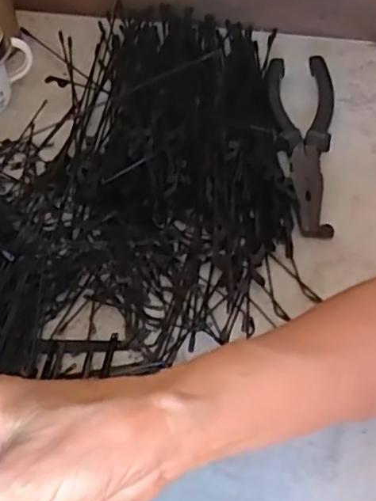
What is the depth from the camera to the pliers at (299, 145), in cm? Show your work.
Edges: (311, 56), (317, 239)
Real size parallel to the image plane ≈ 14.1 cm
Size in the image = √((317 − 311)² + (239 − 56)²) = 183 px
Focal length ≈ 610 px
Depth = focal length × real size / size in the image = 610 × 14.1 / 183 = 47.0 cm
